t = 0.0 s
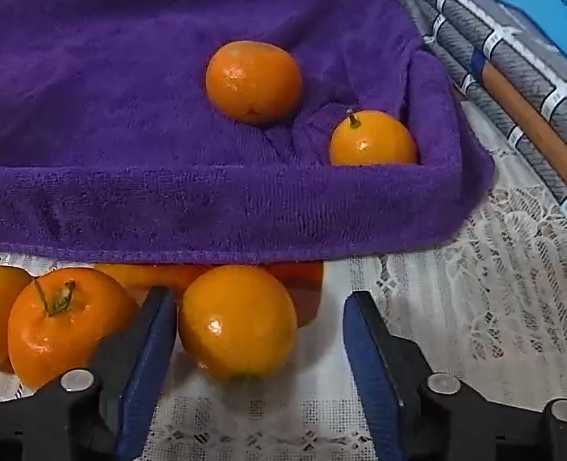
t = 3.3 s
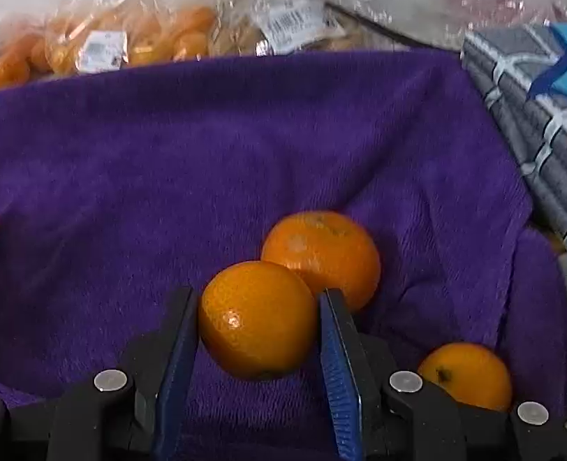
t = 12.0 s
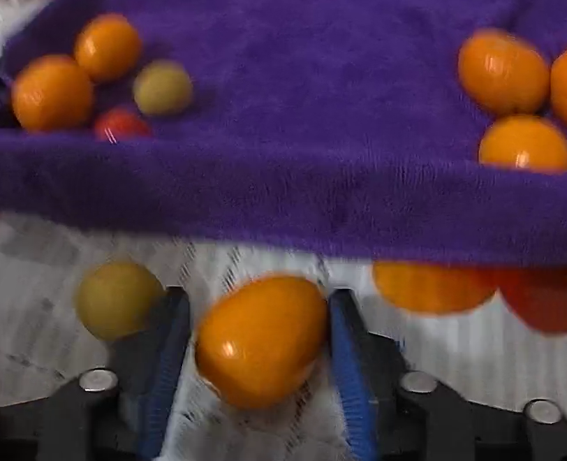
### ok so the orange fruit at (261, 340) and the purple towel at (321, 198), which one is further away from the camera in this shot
purple towel

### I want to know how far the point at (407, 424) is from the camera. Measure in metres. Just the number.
0.076

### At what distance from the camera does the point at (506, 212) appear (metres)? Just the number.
0.117

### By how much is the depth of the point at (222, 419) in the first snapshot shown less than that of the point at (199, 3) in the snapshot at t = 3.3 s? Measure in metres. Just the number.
0.182

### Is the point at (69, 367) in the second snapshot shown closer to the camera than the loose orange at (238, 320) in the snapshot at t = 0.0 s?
no

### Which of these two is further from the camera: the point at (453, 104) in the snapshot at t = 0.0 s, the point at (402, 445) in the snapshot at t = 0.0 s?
point at (453, 104) in the snapshot at t = 0.0 s

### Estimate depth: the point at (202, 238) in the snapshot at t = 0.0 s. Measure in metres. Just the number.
0.141

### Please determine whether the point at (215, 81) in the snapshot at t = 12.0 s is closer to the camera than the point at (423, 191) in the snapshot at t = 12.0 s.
no

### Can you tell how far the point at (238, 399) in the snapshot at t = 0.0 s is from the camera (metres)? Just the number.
0.123

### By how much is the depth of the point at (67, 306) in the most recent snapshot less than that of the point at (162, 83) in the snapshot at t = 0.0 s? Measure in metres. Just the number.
0.072

